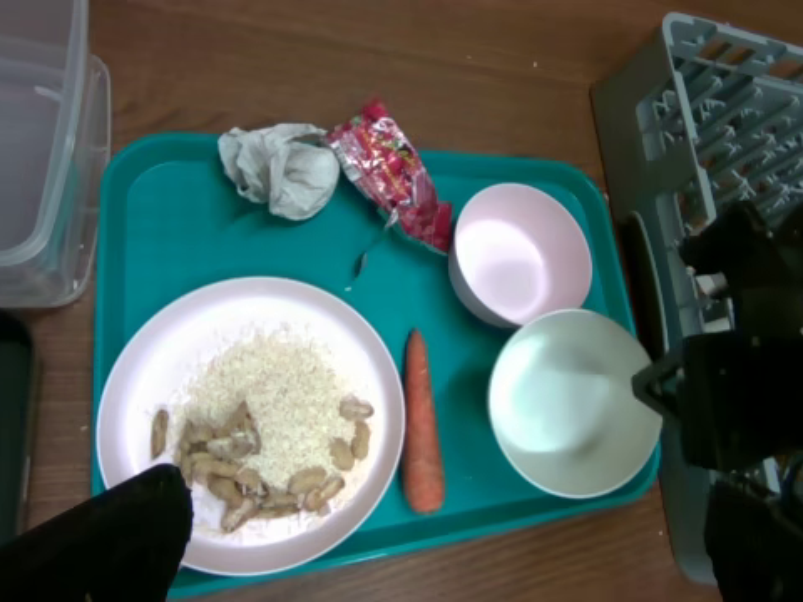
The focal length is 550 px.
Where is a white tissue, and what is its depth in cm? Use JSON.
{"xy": [283, 169], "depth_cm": 36.7}
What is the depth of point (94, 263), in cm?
35.3
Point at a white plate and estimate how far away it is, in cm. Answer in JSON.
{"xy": [208, 318], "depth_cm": 35.8}
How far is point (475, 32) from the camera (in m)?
0.543
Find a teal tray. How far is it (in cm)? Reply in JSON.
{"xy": [186, 236], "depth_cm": 38.1}
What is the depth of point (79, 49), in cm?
28.8
